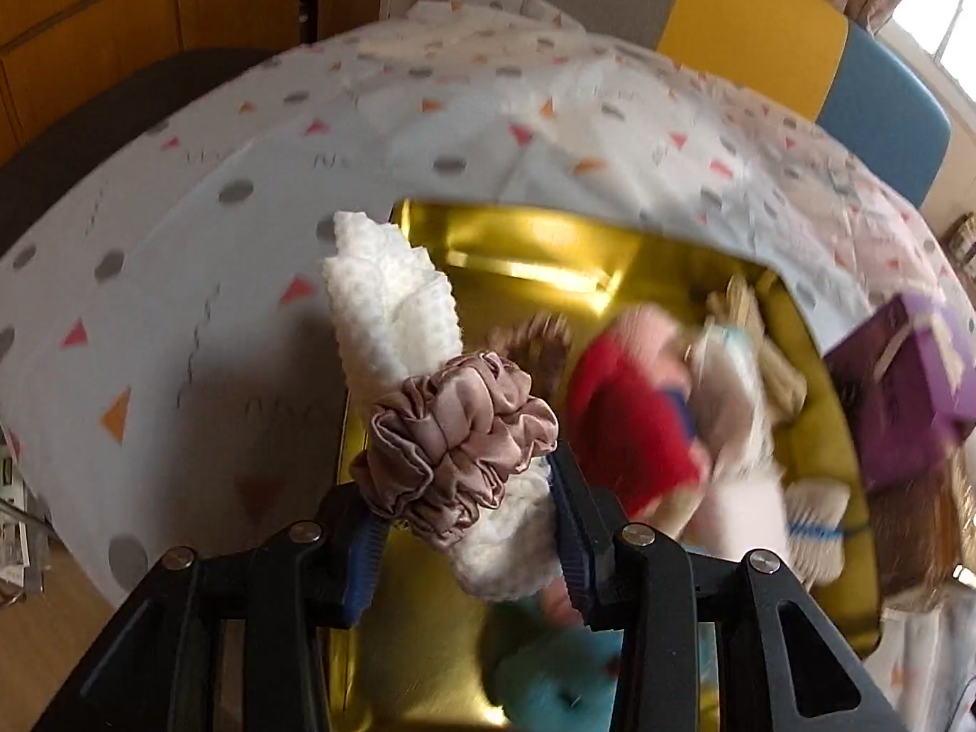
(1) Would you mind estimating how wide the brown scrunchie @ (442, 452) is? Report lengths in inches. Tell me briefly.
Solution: The estimated width of the brown scrunchie @ (442, 452) is 1.3 inches.
